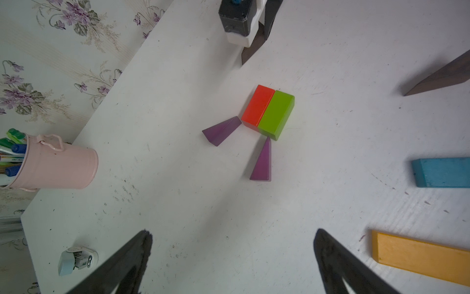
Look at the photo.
What distance along the pointing axis separates the jaws from the green brick at (x=276, y=114)?
[A] 34.7 cm
[B] 16.6 cm
[C] 72.3 cm
[D] 8.0 cm
Answer: B
How much should the claw move across and up or down to aim at the green brick at (x=276, y=114)?
[A] 6.4 cm to the right / 1.7 cm up
[B] 6.4 cm to the left / 1.7 cm up
Answer: A
